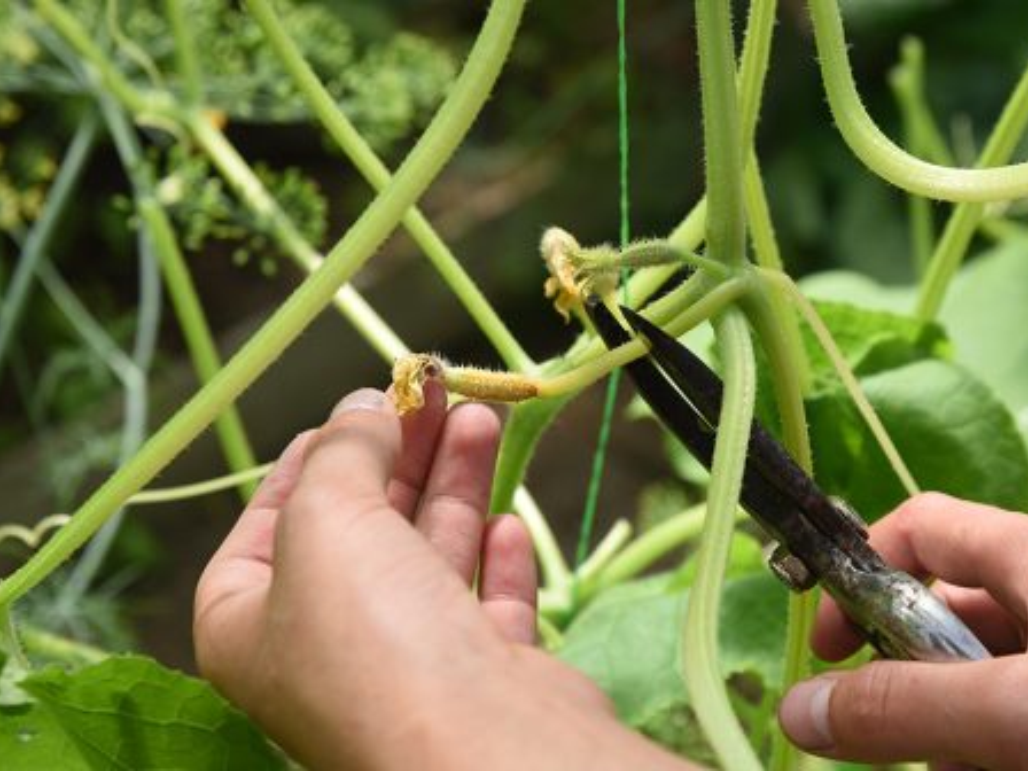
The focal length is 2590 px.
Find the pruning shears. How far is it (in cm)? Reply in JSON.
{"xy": [790, 505], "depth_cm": 69.6}
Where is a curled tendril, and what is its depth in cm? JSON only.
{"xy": [3, 535], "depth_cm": 87.7}
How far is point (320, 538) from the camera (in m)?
0.61
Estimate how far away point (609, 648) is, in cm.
81.8
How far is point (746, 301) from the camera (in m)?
0.70
